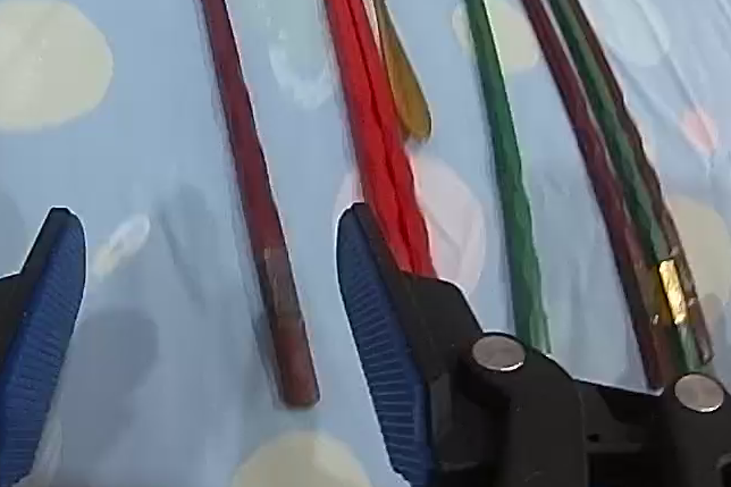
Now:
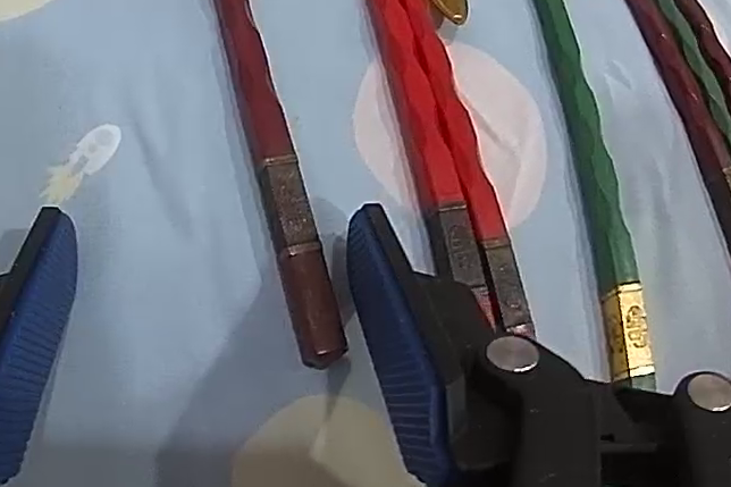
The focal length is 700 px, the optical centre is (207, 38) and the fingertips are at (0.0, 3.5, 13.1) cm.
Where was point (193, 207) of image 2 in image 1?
[208, 289]
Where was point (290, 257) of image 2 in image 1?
[280, 327]
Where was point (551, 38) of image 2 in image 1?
[499, 149]
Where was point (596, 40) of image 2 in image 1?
[537, 151]
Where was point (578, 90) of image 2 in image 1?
[516, 196]
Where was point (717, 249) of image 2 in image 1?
[624, 331]
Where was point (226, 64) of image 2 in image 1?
[233, 170]
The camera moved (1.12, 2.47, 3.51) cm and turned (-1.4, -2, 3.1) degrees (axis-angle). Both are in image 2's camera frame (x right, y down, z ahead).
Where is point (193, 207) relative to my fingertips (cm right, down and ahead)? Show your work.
Match in image 1: (208, 289)
Lens distortion: too large to triangulate
Estimated depth ~ 13.0 cm
Right of the camera = (x - centre x) * depth / focal length = (193 - 207) * 13.0 / 700 = -0.3 cm
Down from the camera = (y - centre y) * depth / focal length = (207 - 38) * 13.0 / 700 = 3.1 cm
Offset = (right, down, depth) - fingertips = (-0.3, 3.1, 13.0) - (0.0, 3.5, 13.1) = (-0.3, -0.4, -0.1) cm
Between the fingers? yes
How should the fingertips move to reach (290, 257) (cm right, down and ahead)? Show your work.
Match in image 1: (280, 327)
Lens distortion: too large to triangulate
Estimated depth ~ 12.3 cm
Right of the camera ~ 1.5 cm
Down from the camera ~ 4.0 cm
Offset = (right, down, depth) - fingertips = (1.5, 4.0, 12.3) - (0.0, 3.5, 13.1) = (1.5, 0.5, -0.8) cm
Between the fingers? yes
